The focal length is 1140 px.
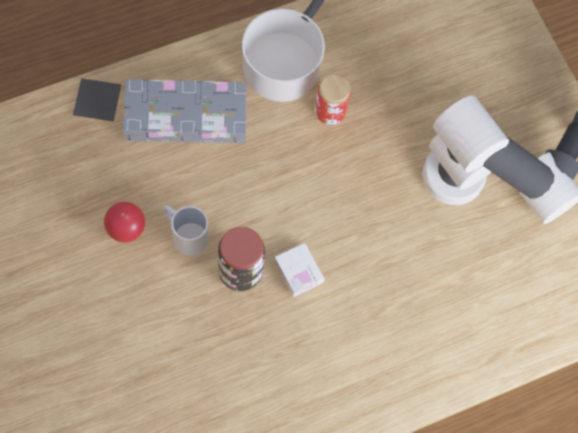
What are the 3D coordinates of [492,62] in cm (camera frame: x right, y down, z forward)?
(44.2, -33.4, 247.8)

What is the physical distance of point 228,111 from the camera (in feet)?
7.698

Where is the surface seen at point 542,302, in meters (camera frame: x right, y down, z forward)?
(0.509, 0.173, 2.295)

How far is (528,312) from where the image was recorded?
2.287m

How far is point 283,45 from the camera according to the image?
8.070 feet

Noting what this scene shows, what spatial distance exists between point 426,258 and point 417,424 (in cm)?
33.8

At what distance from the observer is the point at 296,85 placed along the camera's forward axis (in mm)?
2354

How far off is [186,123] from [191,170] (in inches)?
3.84

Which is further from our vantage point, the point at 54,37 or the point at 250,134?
the point at 54,37

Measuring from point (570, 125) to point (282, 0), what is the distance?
4.623 ft

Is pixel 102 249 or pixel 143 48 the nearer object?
pixel 102 249

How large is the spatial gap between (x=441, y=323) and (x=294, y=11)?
71.4cm

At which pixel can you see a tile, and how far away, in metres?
[97,99], 2.390 metres

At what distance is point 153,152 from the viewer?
92.98 inches

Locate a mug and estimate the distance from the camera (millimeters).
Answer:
[188, 229], 2303 millimeters

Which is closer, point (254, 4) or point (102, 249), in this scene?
point (102, 249)

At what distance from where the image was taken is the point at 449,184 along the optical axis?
233.0cm

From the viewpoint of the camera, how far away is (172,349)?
2220mm

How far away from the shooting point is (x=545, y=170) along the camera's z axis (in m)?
2.249
